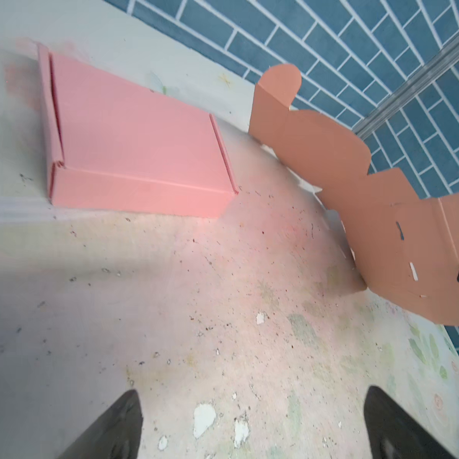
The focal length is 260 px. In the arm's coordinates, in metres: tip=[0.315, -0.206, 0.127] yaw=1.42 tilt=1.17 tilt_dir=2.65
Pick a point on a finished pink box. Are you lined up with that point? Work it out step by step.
Finished pink box: at (136, 153)
Going straight down, the gripper lands at: (138, 417)
Gap right in the image ≈ -0.054 m
Gap up in the image ≈ 0.165 m
Image right, in the arm's axes = (cos(yaw), sin(yaw)) = (cos(1.42), sin(1.42)) = (0.150, 0.989)
Image up, in the arm's axes = (-sin(yaw), cos(yaw)) = (-0.989, 0.150)
Move = gap right × image right + gap up × image up = -0.054 × (0.150, 0.989) + 0.165 × (-0.989, 0.150) = (-0.171, -0.029) m
Goal = tip + move = (0.315, -0.206) + (-0.171, -0.029) = (0.144, -0.235) m
Distance to move = √((-0.171)² + (-0.029)²) = 0.173 m
Lined up (within 0.02 m)? 0.173 ≥ 0.02, so no
